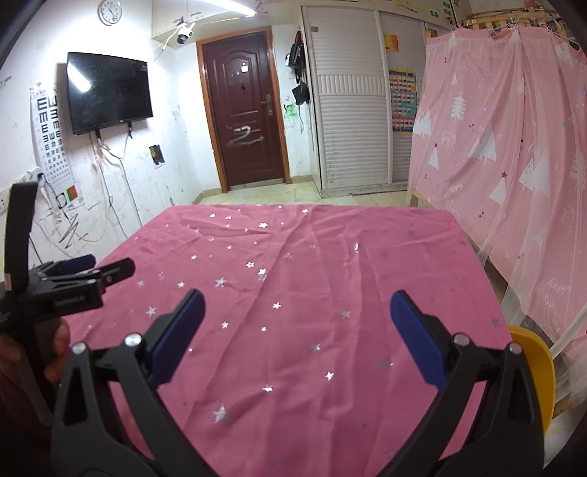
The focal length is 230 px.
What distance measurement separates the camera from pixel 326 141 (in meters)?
2.02

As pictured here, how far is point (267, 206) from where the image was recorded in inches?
15.76

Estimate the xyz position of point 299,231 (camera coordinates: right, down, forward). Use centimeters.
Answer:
(0.2, 0.0, 31.7)

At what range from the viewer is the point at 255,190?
2739mm

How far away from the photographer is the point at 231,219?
0.38 m

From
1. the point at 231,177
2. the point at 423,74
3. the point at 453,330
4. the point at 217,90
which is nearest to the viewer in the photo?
the point at 453,330

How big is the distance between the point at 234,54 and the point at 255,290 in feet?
9.46

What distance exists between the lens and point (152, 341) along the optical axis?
0.06 metres

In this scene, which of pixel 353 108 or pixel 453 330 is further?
pixel 353 108

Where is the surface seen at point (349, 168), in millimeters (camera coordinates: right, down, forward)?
(518, -626, 2175)

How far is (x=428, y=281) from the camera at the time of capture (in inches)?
8.03

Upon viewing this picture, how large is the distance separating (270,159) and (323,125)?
97.2cm

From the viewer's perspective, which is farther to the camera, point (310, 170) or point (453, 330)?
point (310, 170)

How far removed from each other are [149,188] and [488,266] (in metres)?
2.51

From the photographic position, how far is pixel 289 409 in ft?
0.38

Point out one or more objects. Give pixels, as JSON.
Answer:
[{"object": "round white wall clock", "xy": [110, 12]}, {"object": "black wall-mounted television", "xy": [108, 91]}]

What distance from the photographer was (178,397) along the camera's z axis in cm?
11.9

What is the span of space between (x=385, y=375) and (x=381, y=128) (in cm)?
228.1
